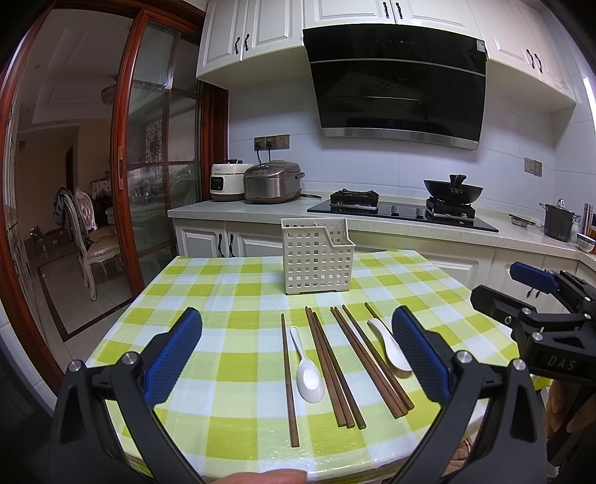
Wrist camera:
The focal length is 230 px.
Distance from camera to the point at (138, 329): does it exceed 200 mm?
yes
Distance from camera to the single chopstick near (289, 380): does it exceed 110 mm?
yes
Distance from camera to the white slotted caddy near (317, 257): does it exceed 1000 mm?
no
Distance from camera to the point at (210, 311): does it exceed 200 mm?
yes
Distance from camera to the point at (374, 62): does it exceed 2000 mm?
no
